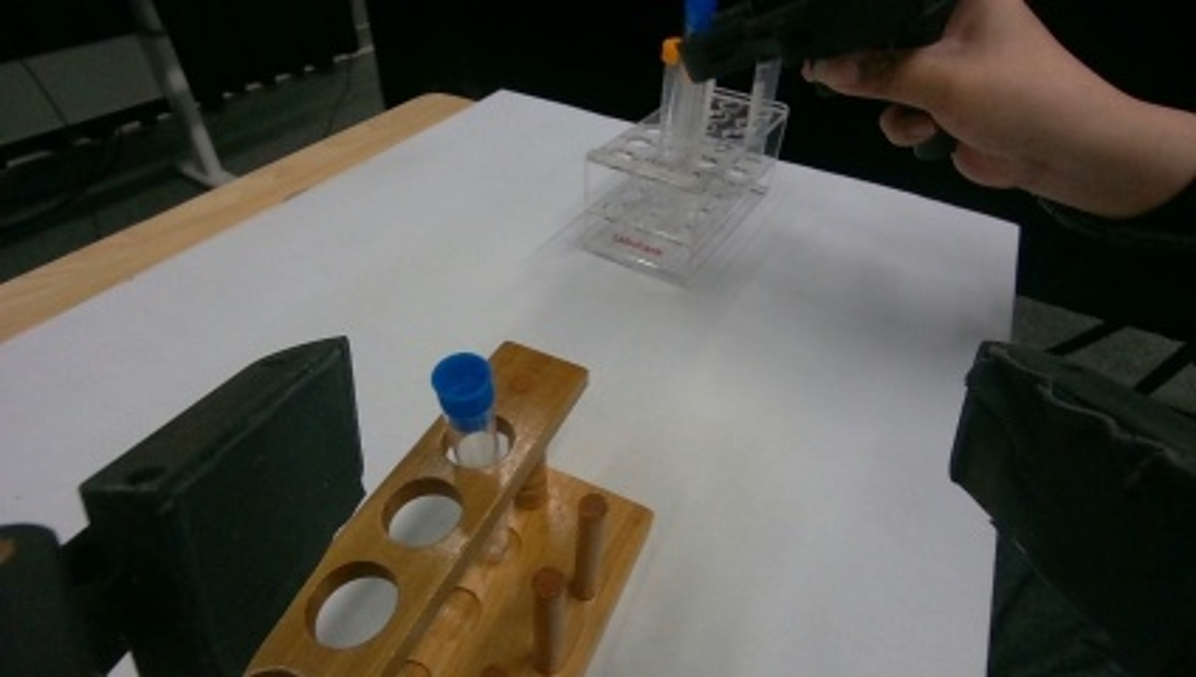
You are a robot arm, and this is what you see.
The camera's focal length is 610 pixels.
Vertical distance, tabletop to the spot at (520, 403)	85 mm.
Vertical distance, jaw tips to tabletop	160 mm.
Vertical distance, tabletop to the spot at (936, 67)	155 mm.
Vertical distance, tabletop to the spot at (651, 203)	38 mm.
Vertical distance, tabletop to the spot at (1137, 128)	142 mm.
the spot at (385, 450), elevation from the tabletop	0 mm.
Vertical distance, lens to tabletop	241 mm.
